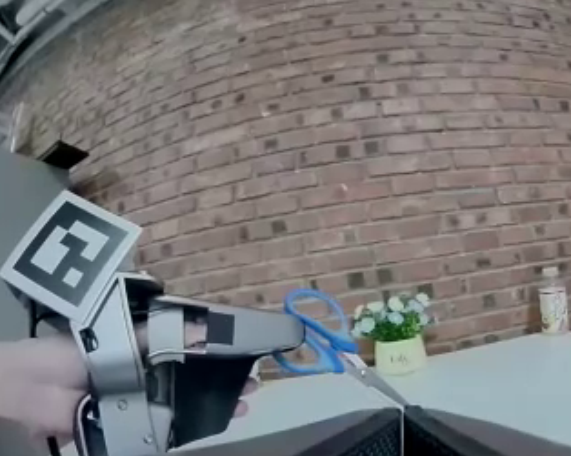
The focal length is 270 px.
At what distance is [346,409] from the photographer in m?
0.44

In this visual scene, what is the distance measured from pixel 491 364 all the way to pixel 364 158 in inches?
23.88

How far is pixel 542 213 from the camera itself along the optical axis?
0.54 m

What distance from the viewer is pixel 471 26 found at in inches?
26.76

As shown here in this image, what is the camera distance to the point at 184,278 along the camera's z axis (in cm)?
85.1

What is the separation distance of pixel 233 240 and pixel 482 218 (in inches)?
27.07

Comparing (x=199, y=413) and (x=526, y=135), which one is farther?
(x=526, y=135)

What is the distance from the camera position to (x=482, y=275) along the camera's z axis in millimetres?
578

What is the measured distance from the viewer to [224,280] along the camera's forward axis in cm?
80.7

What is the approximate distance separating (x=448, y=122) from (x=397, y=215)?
311 mm

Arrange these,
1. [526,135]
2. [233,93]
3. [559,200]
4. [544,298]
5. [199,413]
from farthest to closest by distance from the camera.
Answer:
[233,93] → [526,135] → [559,200] → [544,298] → [199,413]

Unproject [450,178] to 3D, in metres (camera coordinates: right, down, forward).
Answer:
(0.420, -0.146, 0.641)

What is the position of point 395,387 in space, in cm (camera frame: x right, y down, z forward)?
(20.0, 32.3, 46.3)

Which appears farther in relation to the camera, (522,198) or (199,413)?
(522,198)

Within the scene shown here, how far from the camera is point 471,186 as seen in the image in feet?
2.03

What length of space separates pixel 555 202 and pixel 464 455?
2.826 feet

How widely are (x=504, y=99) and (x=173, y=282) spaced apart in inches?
44.51

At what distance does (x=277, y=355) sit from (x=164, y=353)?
0.250 feet

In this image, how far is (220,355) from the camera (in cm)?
16.7

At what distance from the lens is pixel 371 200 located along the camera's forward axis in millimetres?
700

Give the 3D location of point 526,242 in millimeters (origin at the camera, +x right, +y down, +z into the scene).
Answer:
(633, 19, 547)

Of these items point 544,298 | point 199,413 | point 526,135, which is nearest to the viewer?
point 199,413
